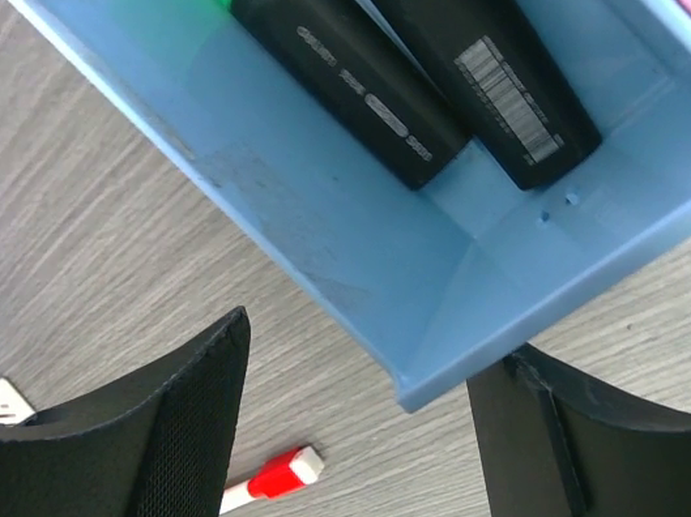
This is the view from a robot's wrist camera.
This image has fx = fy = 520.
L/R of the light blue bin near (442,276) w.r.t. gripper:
right
